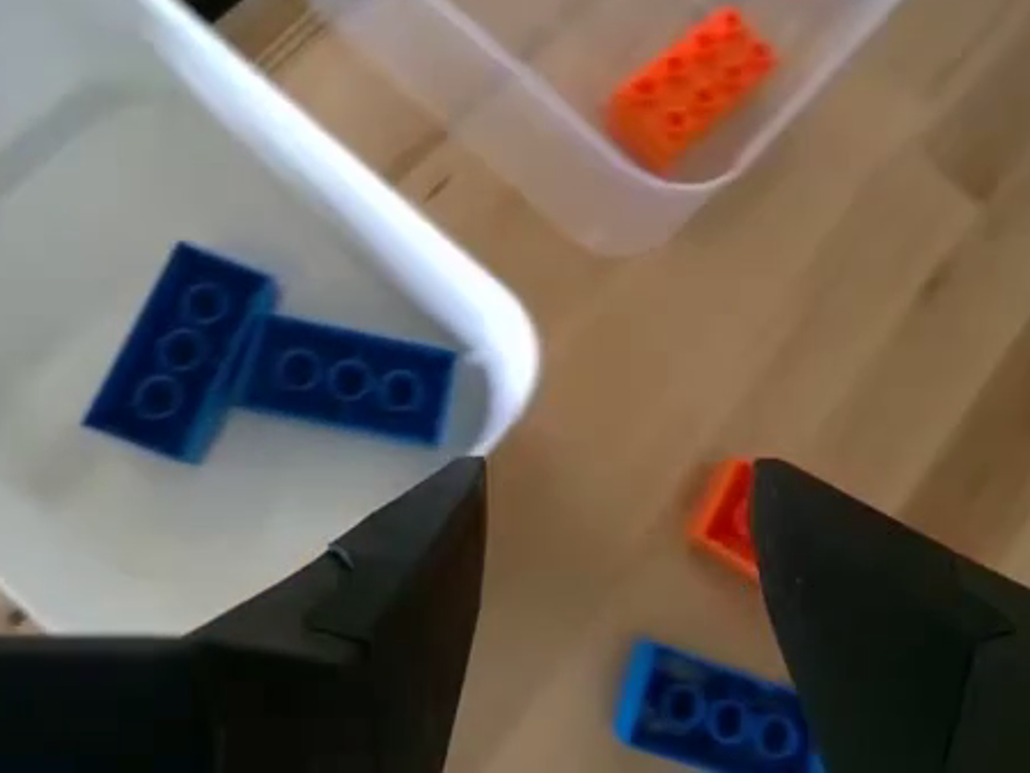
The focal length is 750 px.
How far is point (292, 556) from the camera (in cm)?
24.3
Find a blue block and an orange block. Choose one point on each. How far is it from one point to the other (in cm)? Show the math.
Blue block: at (168, 395), depth ≈ 22.7 cm
Orange block: at (677, 97), depth ≈ 27.8 cm
Difference in the image plane ≈ 19.7 cm
Depth difference = 27.8 − 22.7 = 5.1 cm
Straight-line distance = √(difference in the image plane² + depth difference²) = √(19.7² + 5.1²) = 20.3 cm
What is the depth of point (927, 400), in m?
0.291
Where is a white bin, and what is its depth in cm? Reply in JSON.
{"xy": [56, 131], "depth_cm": 25.6}
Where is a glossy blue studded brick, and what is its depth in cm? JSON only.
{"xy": [707, 716], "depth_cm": 23.5}
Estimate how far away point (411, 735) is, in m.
0.068
